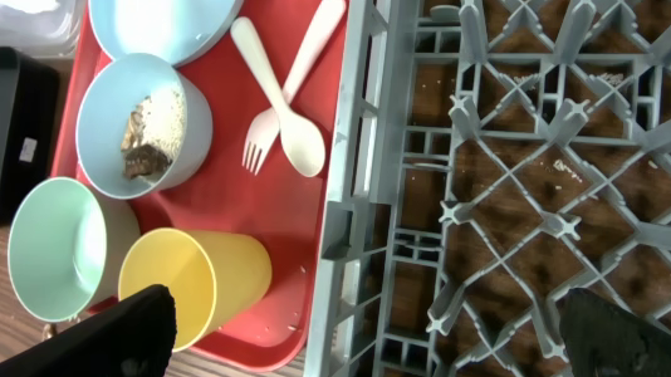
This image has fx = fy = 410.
Q: quick check: the dishwasher rack at (537, 158) left or right of the tool tip
A: Right.
Q: How far back from the lens is the dishwasher rack at (537, 158)?
A: ~26.9 centimeters.
